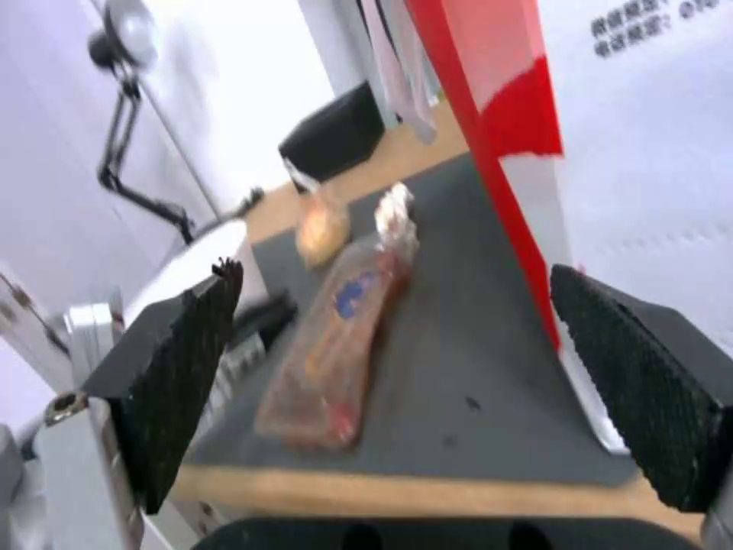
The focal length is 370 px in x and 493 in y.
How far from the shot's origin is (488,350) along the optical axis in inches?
11.69

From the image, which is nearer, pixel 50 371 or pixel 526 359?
pixel 526 359

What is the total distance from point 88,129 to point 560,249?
1430 mm

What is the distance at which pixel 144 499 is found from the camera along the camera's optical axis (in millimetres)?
73

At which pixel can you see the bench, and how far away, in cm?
(382, 489), 27.0 cm

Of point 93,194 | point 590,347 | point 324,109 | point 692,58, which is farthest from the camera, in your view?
point 93,194

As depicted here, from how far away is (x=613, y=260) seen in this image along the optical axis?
166 millimetres

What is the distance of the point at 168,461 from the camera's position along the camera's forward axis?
0.257 ft

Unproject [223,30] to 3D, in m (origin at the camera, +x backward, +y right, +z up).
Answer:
(-0.909, -0.355, 0.459)

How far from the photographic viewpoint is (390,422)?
302mm

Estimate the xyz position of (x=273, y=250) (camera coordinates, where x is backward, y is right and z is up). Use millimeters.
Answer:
(-704, -177, 40)

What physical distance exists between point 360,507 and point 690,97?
26.1 centimetres

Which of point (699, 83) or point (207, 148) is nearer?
point (699, 83)

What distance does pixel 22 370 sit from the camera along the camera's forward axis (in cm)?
92.3

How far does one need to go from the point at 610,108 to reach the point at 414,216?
1.171 feet

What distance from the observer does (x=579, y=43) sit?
0.134 metres

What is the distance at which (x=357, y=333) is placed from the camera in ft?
1.108

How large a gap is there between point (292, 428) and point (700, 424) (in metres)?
0.285
